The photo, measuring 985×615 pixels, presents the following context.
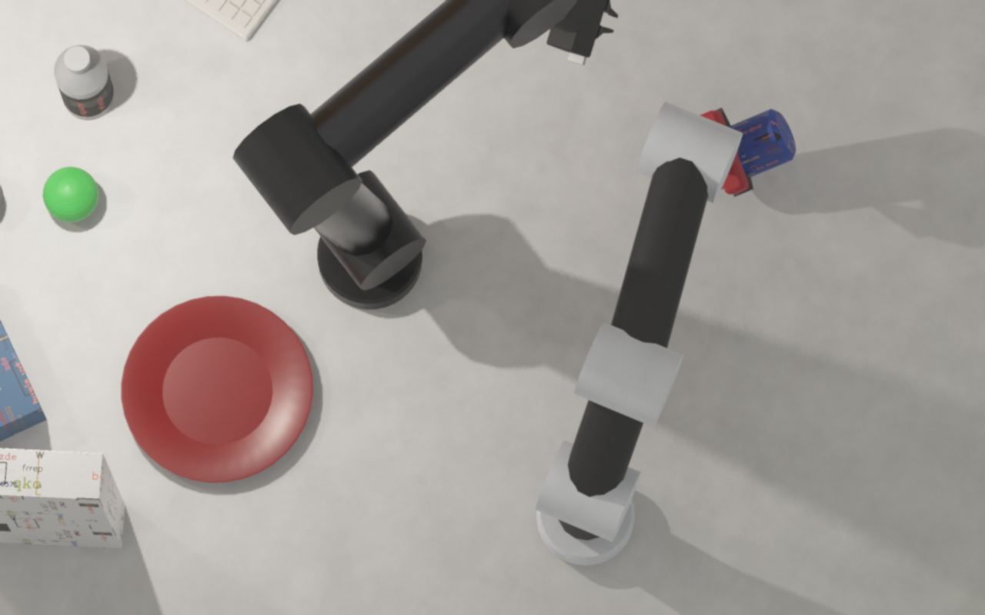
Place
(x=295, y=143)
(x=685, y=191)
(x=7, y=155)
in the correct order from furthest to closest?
1. (x=7, y=155)
2. (x=685, y=191)
3. (x=295, y=143)

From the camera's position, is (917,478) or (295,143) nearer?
(295,143)

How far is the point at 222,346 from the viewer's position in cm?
485.8

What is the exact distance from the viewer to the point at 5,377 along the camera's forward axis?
15.710 ft

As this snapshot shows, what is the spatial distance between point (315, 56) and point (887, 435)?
829 mm

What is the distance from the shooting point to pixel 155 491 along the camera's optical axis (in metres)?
4.818

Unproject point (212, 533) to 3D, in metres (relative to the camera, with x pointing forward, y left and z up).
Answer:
(4.806, 0.329, -0.266)

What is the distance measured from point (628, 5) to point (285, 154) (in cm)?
79.5

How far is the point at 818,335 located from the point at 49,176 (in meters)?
0.934

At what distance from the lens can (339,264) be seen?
4851 millimetres

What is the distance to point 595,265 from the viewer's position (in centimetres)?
488.7

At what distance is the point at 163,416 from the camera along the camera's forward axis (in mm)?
4835

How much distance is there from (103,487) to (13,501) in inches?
3.98

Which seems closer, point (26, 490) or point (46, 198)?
point (26, 490)

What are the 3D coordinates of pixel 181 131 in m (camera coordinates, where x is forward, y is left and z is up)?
(4.927, 0.375, 0.212)

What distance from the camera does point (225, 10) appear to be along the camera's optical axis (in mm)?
4947

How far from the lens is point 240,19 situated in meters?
4.945
